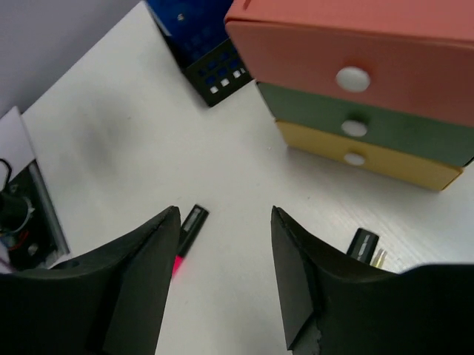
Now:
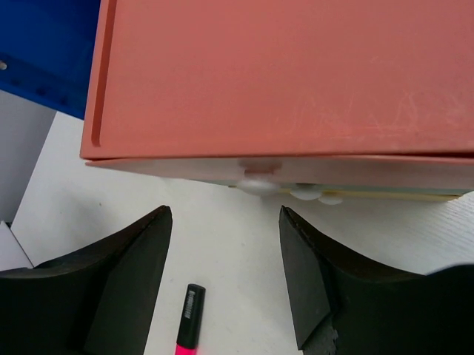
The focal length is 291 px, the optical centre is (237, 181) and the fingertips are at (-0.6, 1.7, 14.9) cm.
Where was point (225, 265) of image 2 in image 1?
[235, 196]
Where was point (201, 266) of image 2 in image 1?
[211, 191]
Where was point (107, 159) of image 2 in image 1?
[252, 20]
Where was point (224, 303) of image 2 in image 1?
[223, 228]
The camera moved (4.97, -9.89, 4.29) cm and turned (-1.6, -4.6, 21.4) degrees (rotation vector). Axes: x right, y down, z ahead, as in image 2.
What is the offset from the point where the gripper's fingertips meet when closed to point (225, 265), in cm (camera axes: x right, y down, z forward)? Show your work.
In image 1: (235, 196)
Lens distortion: small
Corrected for the turn = (235, 196) rotated by (1.6, 4.6, -21.4) degrees = (262, 183)
Parallax in y = 183 - 265 = -82 px
Pixels from centre = 183 - 181 = 2 px
Depth = (focal length * move down - pixels from centre * move ahead) / parallax = (291 * (-9.89) - 2 * 4.29) / (-82) = (-2877.99 - 8.58) / (-82) = -2886.57 / (-82) = 35.2 cm
Right of the camera = (x - centre x) * depth / focal length = (225 - 237) * 35.2 / 291 = -1.5 cm
Down from the camera = (y - centre y) * depth / focal length = (265 - 181) * 35.2 / 291 = 10.2 cm
Offset = (right, down, depth) - fingertips = (-1.5, 10.2, 35.2) - (-0.6, 1.7, 14.9) = (-0.9, 8.5, 20.3) cm
Between the fingers? no
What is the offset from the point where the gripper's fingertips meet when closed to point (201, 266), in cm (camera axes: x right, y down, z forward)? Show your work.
In image 1: (211, 191)
Lens distortion: small
Corrected for the turn = (211, 191) rotated by (1.6, 4.6, -21.4) degrees = (238, 187)
Parallax in y = 187 - 266 = -79 px
Pixels from centre = 187 - 181 = 6 px
Depth = (focal length * move down - pixels from centre * move ahead) / parallax = (291 * (-9.89) - 6 * 4.29) / (-79) = (-2877.99 - 25.74) / (-79) = -2903.73 / (-79) = 36.8 cm
Right of the camera = (x - centre x) * depth / focal length = (201 - 237) * 36.8 / 291 = -4.6 cm
Down from the camera = (y - centre y) * depth / focal length = (266 - 181) * 36.8 / 291 = 10.7 cm
Offset = (right, down, depth) - fingertips = (-4.6, 10.7, 36.8) - (-0.6, 1.7, 14.9) = (-4.0, 9.0, 21.9) cm
Between the fingers? no
